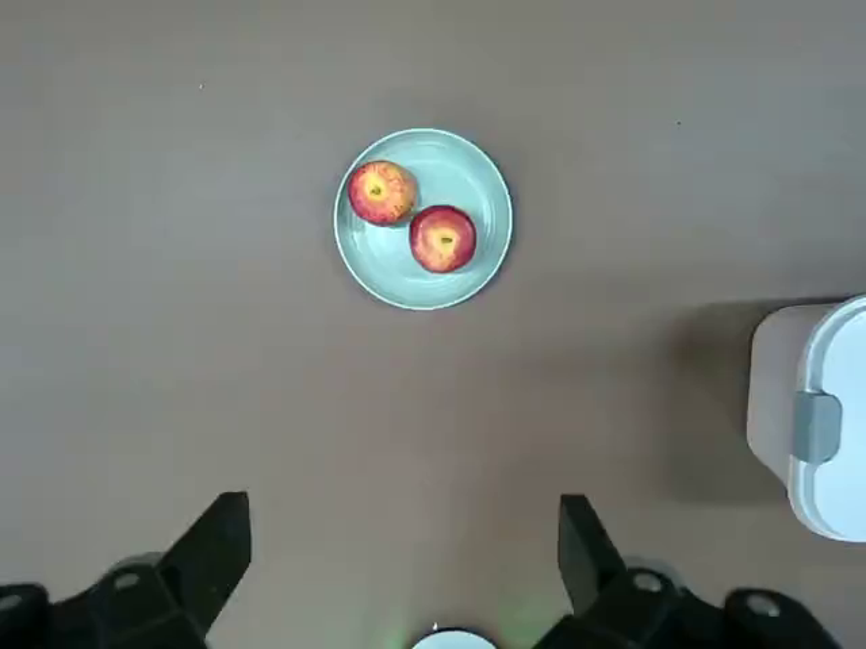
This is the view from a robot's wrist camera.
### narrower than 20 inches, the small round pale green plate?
yes

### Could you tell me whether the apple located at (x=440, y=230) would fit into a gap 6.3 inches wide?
yes

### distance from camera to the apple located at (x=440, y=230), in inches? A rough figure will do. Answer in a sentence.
The camera depth at the apple located at (x=440, y=230) is 22 inches.

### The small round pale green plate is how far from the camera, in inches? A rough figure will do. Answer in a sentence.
Looking through the camera, the small round pale green plate is about 23 inches away.

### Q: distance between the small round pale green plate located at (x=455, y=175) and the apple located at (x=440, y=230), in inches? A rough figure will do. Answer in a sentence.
The direct distance between the small round pale green plate located at (x=455, y=175) and the apple located at (x=440, y=230) works out to 3 inches.

